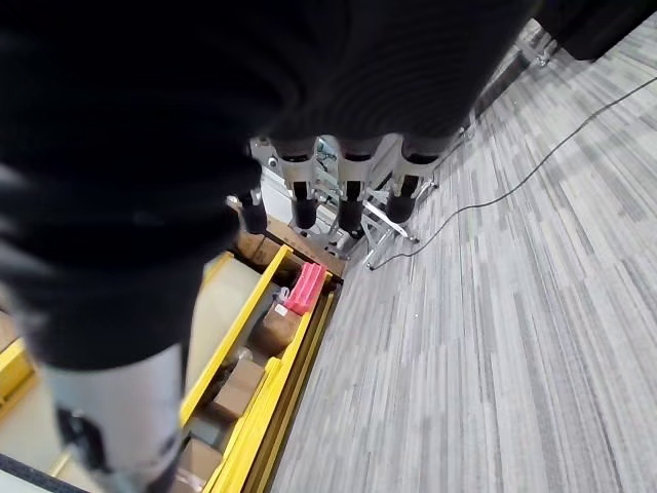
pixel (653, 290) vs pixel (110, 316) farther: pixel (653, 290)
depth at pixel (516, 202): 120.8 centimetres
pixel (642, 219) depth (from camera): 75.6 centimetres
